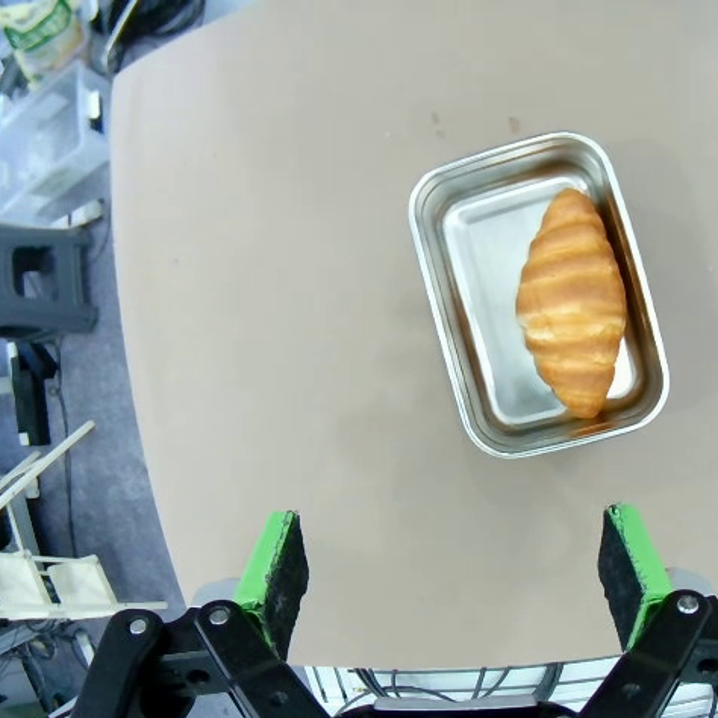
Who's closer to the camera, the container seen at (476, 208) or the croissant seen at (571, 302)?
the croissant
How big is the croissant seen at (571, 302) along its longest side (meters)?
0.147 m
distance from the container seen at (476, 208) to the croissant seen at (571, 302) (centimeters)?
10.2 cm
